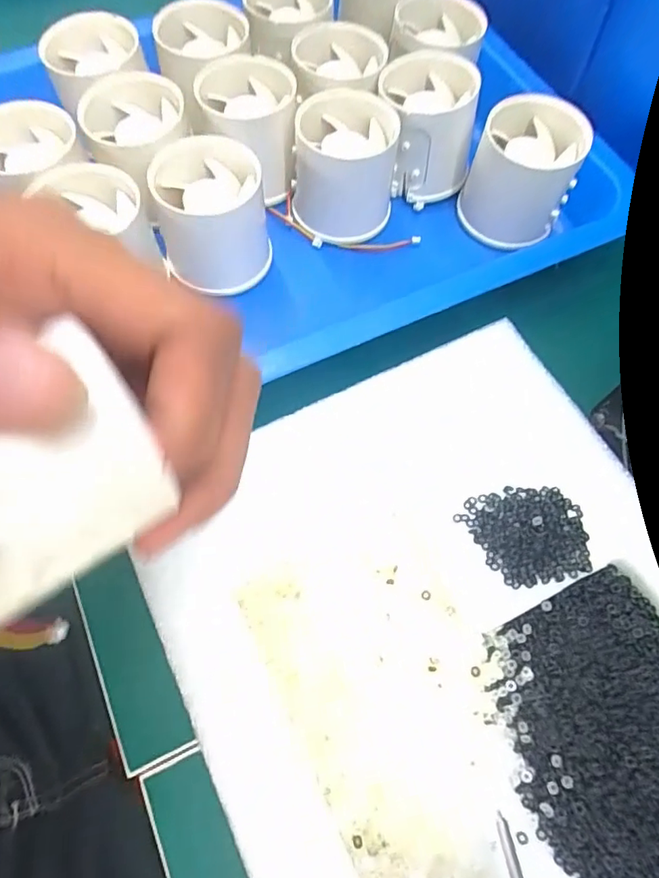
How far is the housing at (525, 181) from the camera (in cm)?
29.0
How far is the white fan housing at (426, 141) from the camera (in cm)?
29.9
